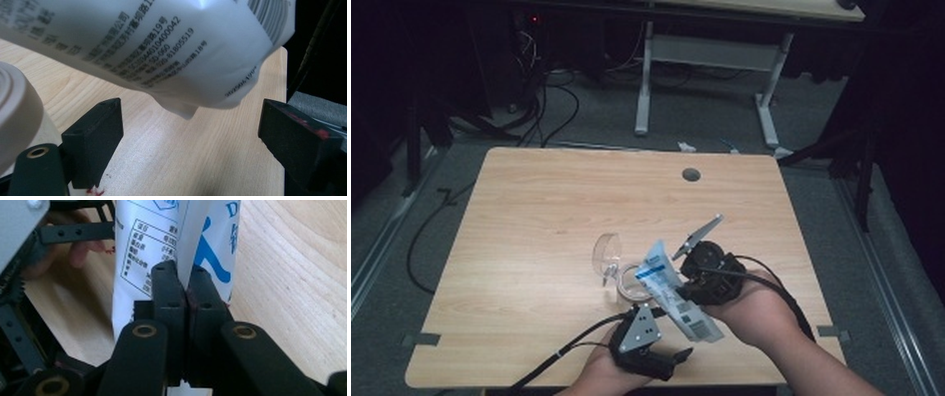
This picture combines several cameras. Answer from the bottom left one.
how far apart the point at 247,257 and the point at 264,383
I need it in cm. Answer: 22.1 centimeters
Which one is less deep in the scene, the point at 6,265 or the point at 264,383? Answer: the point at 264,383
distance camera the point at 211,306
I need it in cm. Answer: 8.2 centimeters
